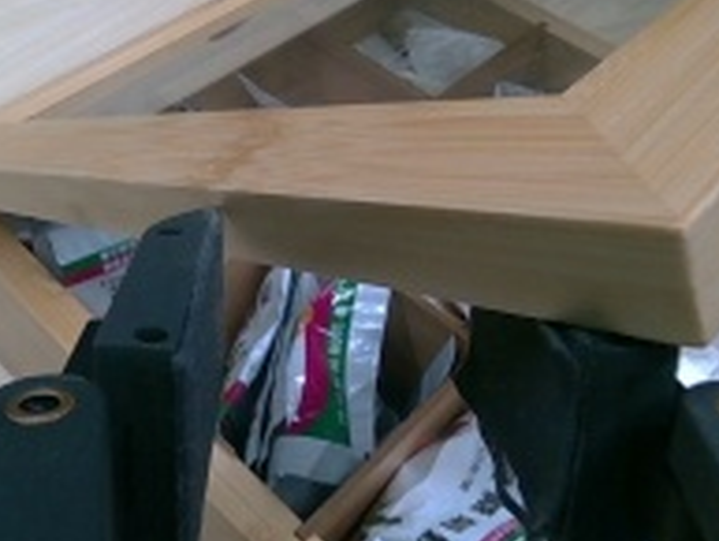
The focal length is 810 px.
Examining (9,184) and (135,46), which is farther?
(135,46)

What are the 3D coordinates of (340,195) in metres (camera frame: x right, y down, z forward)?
(-0.002, -0.008, 0.090)

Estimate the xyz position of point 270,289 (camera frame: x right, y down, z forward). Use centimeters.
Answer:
(-2.6, 0.5, 22.8)

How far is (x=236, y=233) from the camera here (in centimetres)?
11.0

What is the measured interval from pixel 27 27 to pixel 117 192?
0.308 meters

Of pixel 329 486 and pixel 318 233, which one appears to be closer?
pixel 318 233

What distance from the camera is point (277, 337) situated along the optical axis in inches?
8.43

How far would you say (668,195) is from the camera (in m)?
0.072

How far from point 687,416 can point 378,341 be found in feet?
0.510

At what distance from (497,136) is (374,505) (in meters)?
0.137

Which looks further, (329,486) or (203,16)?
(203,16)

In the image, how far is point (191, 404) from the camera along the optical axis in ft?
0.254

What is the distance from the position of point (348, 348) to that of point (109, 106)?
11.0 cm

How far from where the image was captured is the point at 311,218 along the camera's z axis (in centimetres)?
9.5

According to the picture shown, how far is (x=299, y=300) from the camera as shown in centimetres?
22.2

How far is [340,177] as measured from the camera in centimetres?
9.3

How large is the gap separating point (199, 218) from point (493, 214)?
37mm

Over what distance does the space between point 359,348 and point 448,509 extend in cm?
5.2

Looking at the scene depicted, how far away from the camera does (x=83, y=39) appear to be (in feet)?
1.307

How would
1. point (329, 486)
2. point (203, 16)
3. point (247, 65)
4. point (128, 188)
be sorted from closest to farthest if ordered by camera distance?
point (128, 188) < point (329, 486) < point (247, 65) < point (203, 16)

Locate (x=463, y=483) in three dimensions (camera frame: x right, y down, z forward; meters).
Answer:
(0.024, 0.051, 0.199)

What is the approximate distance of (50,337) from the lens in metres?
0.208

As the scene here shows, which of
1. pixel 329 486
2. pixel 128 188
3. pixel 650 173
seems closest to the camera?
pixel 650 173
